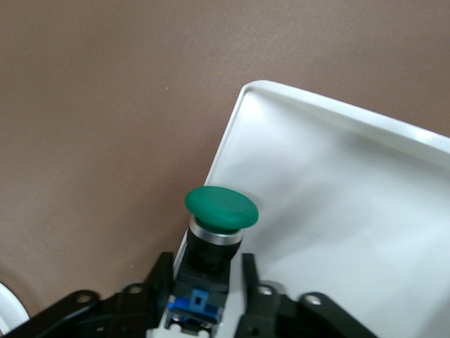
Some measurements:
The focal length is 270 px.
[INFO] width (the green-capped button): 0.039 m
